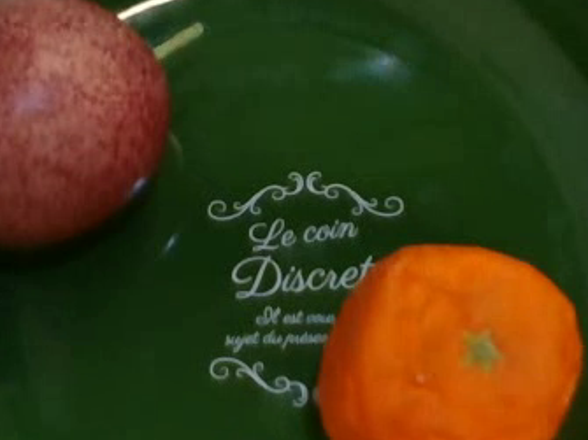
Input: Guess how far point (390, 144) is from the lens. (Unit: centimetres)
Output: ~30.2 centimetres
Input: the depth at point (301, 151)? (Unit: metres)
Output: ~0.301 metres
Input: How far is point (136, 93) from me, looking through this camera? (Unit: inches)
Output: ~10.2 inches
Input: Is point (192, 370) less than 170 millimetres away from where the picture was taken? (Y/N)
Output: N
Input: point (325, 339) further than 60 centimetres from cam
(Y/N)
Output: N
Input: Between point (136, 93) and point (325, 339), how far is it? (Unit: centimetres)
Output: ~8.3 centimetres
